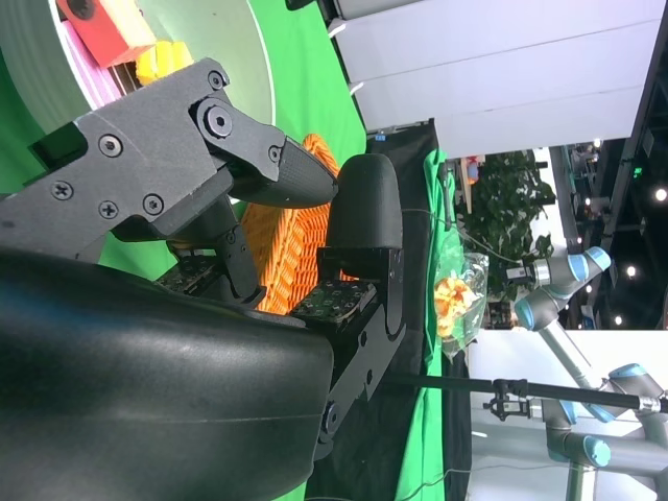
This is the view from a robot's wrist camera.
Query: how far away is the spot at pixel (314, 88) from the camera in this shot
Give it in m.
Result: 0.66 meters
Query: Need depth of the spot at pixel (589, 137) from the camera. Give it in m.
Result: 2.61 meters
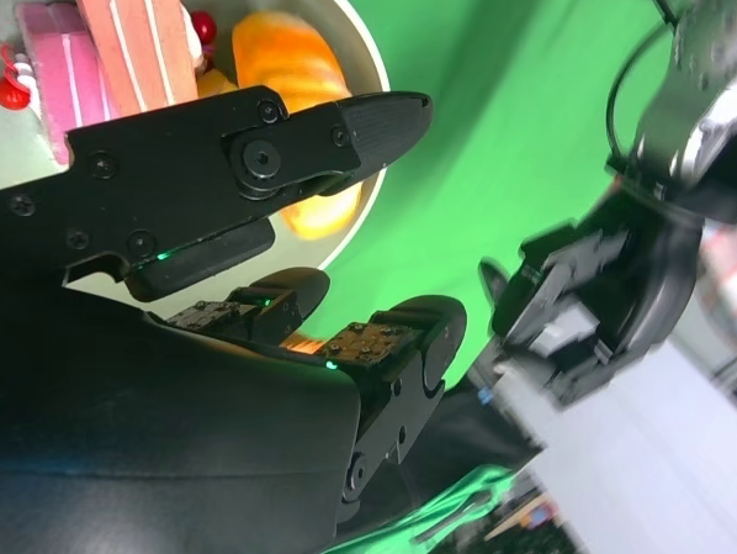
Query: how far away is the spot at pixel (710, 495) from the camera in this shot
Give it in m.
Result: 1.94 meters
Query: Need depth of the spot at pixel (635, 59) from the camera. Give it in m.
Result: 0.43 meters
